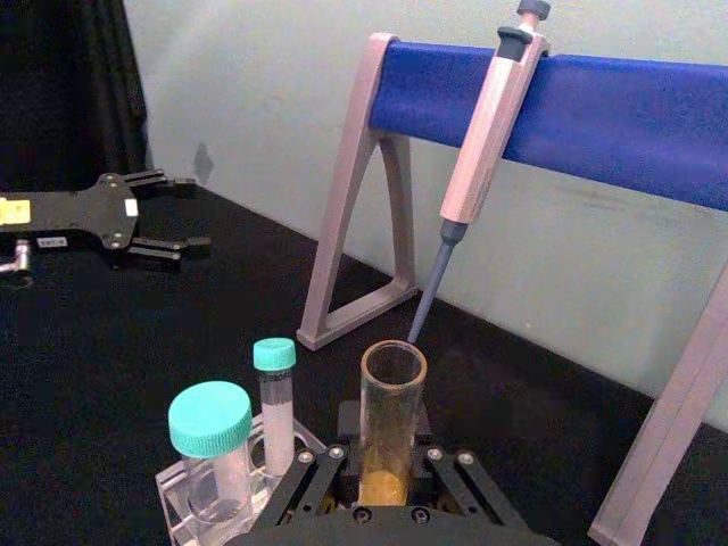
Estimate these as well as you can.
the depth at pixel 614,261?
The camera sees pixel 614,261 at a depth of 38.5 centimeters.
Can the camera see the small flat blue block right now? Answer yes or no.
no
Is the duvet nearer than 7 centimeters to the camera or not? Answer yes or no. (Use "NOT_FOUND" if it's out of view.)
NOT_FOUND
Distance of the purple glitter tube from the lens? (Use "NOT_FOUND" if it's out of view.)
NOT_FOUND
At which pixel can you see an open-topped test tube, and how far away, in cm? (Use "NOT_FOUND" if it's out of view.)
393,399, 11.7 centimeters
